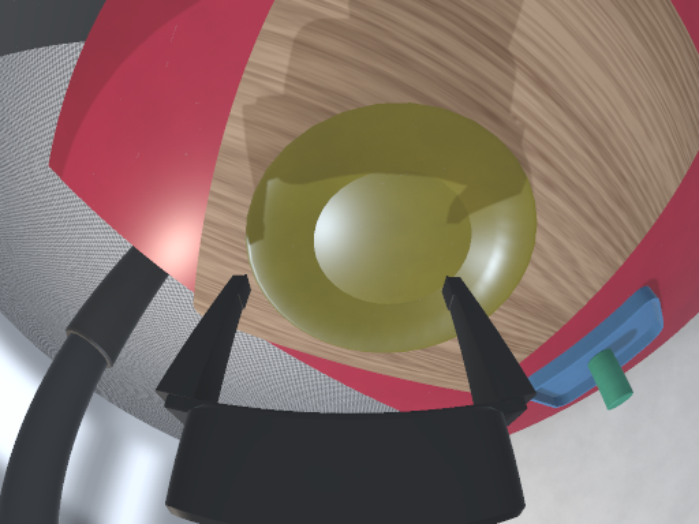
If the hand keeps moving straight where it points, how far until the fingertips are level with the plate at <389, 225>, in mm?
39 mm
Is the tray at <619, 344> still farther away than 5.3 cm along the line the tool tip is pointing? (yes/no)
no
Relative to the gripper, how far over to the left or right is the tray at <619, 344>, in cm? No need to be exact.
38 cm to the right
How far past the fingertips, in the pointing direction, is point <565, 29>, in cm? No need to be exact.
4 cm
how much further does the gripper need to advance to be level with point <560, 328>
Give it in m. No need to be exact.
0.04 m
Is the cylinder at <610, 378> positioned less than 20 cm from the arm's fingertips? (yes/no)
no
